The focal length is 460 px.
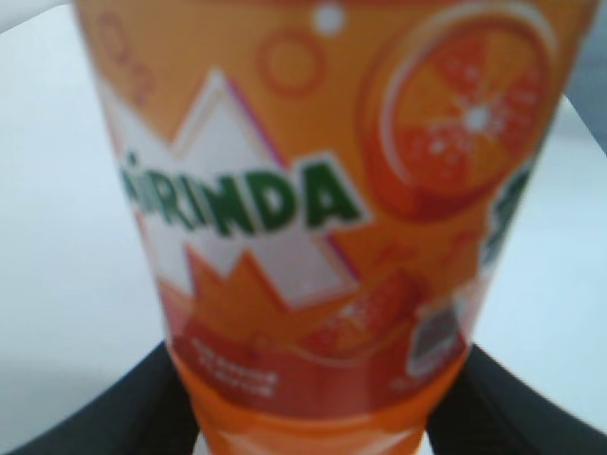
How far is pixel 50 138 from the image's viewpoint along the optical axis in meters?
0.287

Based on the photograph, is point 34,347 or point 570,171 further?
point 570,171

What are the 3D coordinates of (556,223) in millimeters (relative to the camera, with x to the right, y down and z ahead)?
(138, 5, 260)

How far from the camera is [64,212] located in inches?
9.67

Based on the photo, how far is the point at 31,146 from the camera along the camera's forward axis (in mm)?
280

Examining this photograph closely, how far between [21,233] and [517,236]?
0.830 feet

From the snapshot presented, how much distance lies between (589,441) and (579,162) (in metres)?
0.286

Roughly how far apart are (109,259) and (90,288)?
0.018 m

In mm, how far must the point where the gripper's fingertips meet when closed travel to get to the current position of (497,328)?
118

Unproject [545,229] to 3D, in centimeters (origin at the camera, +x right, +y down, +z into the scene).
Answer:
(13.0, 0.8, 25.4)

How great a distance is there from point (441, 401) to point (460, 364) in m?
0.014

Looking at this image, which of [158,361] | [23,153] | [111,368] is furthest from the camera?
[23,153]

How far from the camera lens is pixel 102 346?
195 millimetres

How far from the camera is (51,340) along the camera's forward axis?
19.4 centimetres

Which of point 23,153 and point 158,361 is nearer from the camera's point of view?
point 158,361

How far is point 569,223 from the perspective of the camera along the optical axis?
0.261 metres

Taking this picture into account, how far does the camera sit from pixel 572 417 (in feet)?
0.246

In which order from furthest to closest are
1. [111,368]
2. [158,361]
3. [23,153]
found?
[23,153], [111,368], [158,361]

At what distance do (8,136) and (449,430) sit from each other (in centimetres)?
29.4

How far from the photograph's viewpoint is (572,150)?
318mm

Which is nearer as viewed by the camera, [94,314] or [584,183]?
[94,314]

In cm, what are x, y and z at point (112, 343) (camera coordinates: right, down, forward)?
(-8.1, 5.4, 19.6)

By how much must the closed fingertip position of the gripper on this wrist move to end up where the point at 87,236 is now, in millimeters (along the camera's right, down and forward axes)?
(-112, -21, 116)

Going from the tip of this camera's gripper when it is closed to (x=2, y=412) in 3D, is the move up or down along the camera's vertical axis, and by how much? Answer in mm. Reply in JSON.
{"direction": "down", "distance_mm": 40}

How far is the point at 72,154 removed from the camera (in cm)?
27.9

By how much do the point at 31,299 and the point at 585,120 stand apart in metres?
0.377

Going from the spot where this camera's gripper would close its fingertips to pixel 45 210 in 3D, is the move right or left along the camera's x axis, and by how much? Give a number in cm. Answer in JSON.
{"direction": "left", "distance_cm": 13.8}
